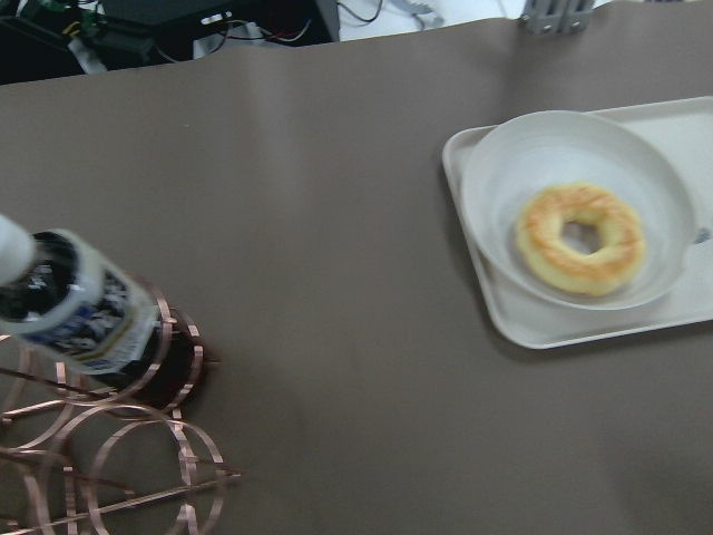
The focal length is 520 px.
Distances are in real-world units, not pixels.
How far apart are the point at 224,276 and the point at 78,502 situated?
0.200 m

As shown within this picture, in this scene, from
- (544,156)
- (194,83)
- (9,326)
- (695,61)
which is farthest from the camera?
(695,61)

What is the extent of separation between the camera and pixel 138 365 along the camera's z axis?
360mm

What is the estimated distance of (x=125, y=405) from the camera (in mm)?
389

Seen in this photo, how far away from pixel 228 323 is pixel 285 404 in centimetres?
8.4

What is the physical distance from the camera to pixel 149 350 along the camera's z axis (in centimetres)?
36.4

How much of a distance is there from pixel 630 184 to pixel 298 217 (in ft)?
1.071

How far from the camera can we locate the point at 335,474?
1.275 ft

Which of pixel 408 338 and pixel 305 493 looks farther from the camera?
pixel 408 338

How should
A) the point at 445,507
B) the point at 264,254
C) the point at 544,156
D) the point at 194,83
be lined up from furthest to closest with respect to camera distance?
the point at 194,83 → the point at 544,156 → the point at 264,254 → the point at 445,507

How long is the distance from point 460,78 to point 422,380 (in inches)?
13.15

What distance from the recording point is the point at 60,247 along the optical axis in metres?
0.301

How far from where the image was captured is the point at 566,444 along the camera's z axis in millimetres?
404

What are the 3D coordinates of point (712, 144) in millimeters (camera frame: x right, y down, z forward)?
(369, -131, 535)

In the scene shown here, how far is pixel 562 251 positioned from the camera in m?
0.438

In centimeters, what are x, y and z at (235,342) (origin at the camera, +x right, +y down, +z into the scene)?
(-10.0, 6.0, 42.8)

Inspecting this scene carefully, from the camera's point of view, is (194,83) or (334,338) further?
(194,83)

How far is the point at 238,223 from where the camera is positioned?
0.475m

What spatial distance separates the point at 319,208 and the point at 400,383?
17.7 cm

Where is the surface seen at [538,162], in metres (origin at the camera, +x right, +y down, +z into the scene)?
(0.178, -0.106, 0.507)

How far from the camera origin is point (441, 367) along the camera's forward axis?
16.72 inches

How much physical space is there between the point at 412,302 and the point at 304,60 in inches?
11.85

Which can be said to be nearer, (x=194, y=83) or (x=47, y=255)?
(x=47, y=255)
